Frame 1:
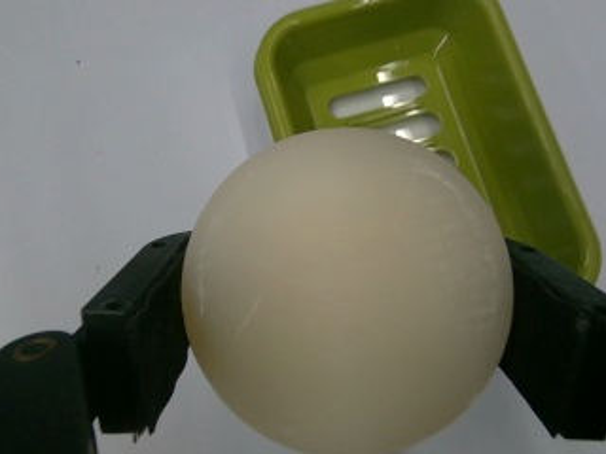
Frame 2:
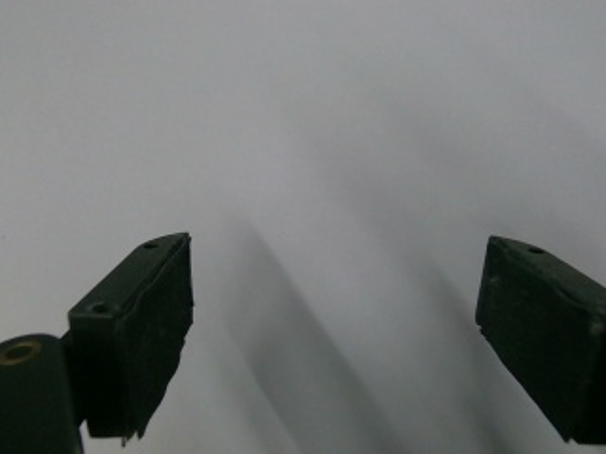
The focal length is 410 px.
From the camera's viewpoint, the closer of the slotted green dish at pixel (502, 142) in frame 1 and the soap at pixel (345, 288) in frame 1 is the soap.
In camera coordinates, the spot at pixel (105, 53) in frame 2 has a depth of 16.9 cm.
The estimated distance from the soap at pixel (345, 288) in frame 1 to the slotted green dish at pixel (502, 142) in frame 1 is 11.8 cm.
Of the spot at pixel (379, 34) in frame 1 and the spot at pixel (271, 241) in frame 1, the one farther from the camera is the spot at pixel (379, 34) in frame 1.
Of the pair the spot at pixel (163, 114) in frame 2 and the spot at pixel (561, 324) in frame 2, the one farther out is the spot at pixel (163, 114) in frame 2.
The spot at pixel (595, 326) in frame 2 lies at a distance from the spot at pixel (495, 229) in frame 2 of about 5.8 cm.
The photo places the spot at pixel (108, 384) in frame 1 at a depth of 6.6 cm.
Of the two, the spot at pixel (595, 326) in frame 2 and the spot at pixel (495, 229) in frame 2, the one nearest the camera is the spot at pixel (595, 326) in frame 2.
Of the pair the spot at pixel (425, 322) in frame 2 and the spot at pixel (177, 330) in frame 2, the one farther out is the spot at pixel (425, 322) in frame 2.
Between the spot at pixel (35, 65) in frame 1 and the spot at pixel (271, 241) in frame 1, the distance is 18.1 cm.
